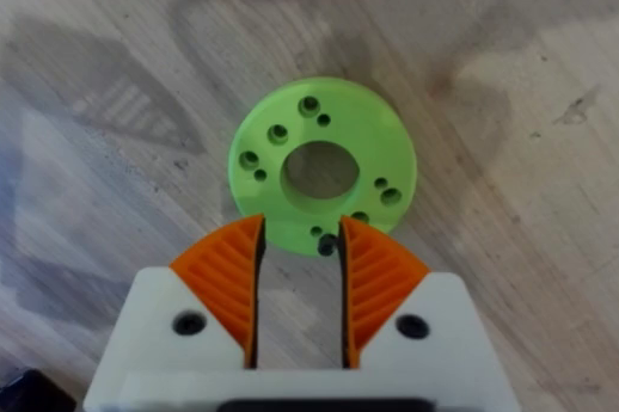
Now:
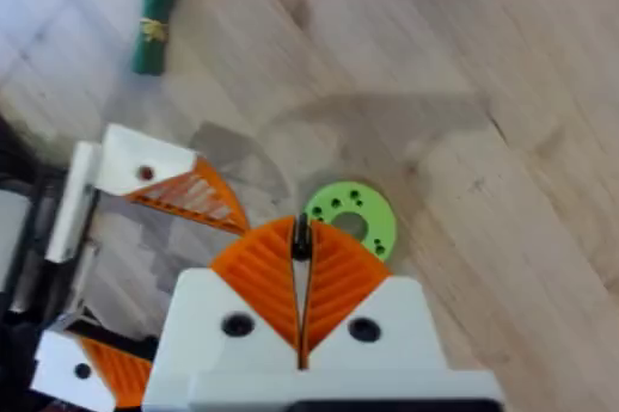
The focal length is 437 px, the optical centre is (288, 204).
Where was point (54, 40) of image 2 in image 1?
out of view
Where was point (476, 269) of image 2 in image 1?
[558, 260]
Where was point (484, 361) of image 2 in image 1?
[557, 391]
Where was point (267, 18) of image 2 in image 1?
out of view
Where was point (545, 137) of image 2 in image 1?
out of view
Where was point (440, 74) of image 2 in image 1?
out of view
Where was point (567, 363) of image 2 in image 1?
out of view
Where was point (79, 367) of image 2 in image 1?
out of view
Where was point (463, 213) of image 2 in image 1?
[543, 165]
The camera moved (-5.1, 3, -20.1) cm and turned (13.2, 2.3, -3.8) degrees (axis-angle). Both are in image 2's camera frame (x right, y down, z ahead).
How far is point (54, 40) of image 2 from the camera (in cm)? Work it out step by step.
Same point in image 1: out of view, so can't triangulate
Depth ≈ 41.2 cm
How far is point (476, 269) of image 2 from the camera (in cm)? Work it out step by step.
Same point in image 1: (558, 260)
Lens distortion: small
With the camera's turn undone = (558, 260) rotated by (-13.2, -2.3, 3.8) degrees = (542, 383)
Disparity in y = 383 - 269 = 114 px
Pixels from centre = 383 - 204 = 179 px
Depth = (focal length · move down - pixels from centre · move ahead) / disparity = (437 · 3 - 179 · (-20.1)) / 114 = (1311 - (-3597.9)) / 114 = 4908.9 / 114 = 43.1 cm
